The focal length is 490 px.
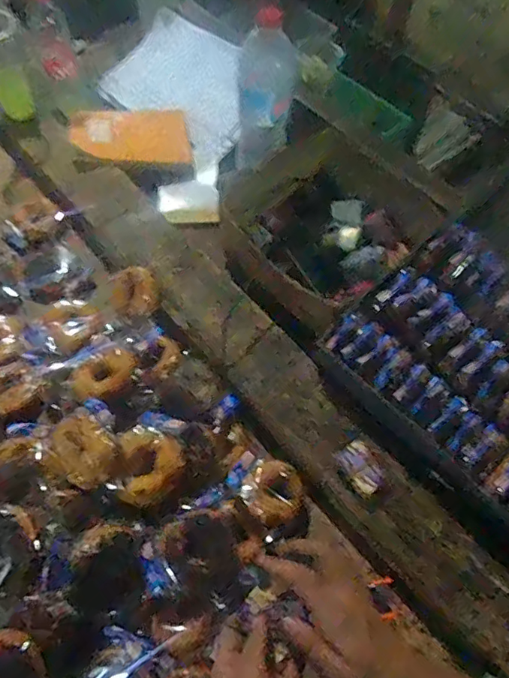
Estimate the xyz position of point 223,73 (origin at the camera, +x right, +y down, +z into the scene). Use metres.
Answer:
(-0.058, -0.497, 0.934)

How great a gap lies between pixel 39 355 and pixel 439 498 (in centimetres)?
56.8

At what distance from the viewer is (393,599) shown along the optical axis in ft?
1.915

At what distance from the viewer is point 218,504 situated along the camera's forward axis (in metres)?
0.580

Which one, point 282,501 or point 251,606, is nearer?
point 251,606

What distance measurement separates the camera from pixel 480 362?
60.5 centimetres

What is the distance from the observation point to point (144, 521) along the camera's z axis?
56.3cm

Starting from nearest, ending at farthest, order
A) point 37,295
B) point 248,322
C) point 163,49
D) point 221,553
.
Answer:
point 221,553, point 248,322, point 37,295, point 163,49

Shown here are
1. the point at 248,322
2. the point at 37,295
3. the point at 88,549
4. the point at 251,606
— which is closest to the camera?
the point at 251,606

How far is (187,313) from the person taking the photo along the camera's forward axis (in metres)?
0.709

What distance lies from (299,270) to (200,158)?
35.0 centimetres

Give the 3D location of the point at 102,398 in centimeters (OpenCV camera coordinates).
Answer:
(-18.8, 7.4, 60.5)

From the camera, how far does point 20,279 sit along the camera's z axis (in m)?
0.774

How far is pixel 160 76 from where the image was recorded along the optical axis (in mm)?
996

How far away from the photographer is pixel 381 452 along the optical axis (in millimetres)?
601

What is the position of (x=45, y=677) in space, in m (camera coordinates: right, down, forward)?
(-0.213, 0.345, 0.493)

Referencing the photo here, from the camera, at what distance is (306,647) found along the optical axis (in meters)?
0.411

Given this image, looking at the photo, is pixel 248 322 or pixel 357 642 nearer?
pixel 357 642

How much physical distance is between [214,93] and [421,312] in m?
0.606

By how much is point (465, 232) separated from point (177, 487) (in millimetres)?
484

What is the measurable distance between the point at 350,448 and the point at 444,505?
128 millimetres

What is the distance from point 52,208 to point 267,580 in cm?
68.4

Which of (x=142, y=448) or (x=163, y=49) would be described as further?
(x=163, y=49)
